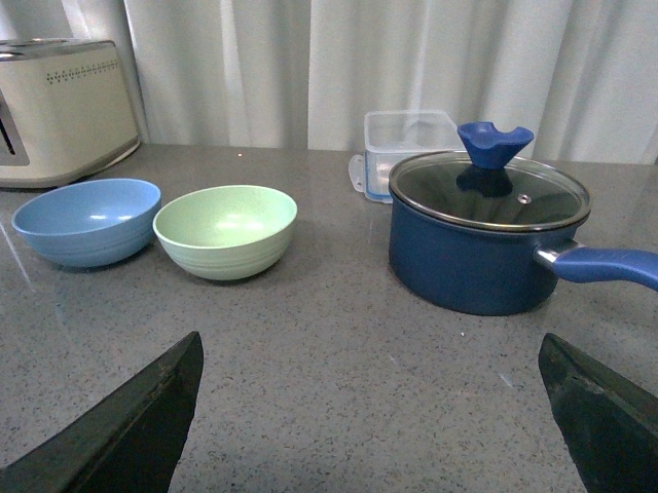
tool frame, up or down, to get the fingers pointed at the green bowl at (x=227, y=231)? down
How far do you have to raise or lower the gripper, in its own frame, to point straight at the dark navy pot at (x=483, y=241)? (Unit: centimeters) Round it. 8 cm down
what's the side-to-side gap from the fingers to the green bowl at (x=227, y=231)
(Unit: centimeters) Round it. 12 cm to the left
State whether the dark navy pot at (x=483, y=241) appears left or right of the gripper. right
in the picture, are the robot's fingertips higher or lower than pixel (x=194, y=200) lower
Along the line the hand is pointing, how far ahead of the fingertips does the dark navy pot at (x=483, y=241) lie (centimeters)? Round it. 19 cm
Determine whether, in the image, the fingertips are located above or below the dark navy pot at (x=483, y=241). below
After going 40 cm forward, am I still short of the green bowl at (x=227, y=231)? no
